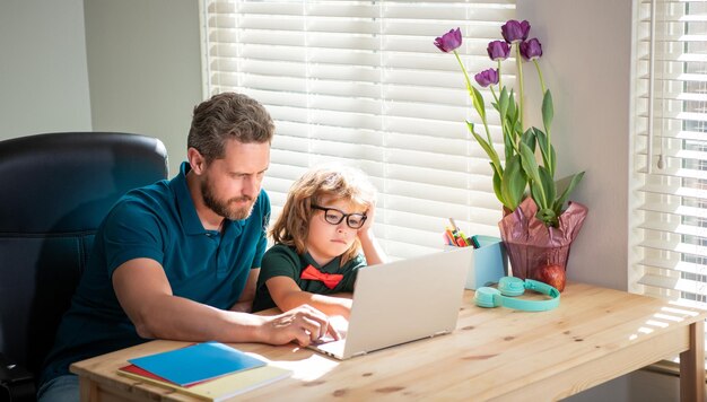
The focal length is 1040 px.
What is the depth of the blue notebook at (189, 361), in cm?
203.1
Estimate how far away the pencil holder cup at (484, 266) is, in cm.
266.6
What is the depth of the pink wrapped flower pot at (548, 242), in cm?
261.5
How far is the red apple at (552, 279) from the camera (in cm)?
258.0
